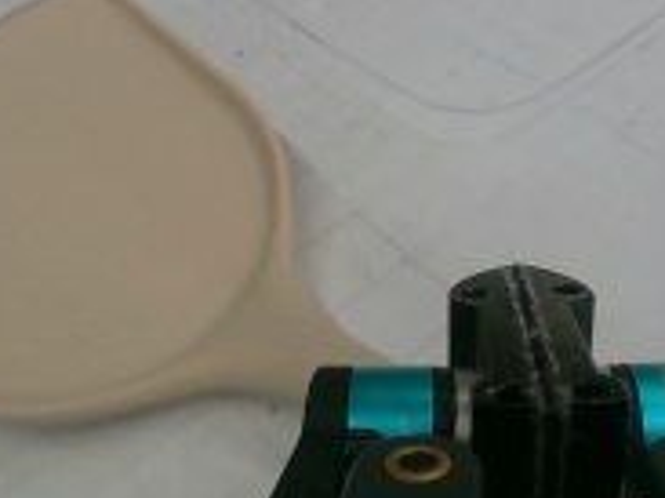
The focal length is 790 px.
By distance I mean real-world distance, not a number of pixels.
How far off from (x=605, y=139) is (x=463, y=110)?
36mm

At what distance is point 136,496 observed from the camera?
0.488 ft

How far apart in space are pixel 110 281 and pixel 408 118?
8.2 cm

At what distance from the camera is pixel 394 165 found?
0.189 metres

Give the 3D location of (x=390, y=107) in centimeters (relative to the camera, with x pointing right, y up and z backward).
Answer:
(1.5, 3.6, -20.2)

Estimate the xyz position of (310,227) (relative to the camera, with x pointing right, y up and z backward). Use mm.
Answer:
(-4, 5, -182)

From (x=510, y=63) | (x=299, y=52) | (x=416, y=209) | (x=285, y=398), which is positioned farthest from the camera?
(x=299, y=52)

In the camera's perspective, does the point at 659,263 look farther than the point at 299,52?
No

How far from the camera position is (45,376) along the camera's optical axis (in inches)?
6.30

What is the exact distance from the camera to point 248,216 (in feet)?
0.593

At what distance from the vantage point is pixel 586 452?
0.225ft

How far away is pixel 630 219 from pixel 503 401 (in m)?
0.106

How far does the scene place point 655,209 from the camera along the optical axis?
0.537 feet

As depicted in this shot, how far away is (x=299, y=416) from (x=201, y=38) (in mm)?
130

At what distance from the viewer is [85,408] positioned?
6.35 inches

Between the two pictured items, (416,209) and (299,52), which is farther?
(299,52)

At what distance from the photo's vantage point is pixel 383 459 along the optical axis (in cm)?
6.7
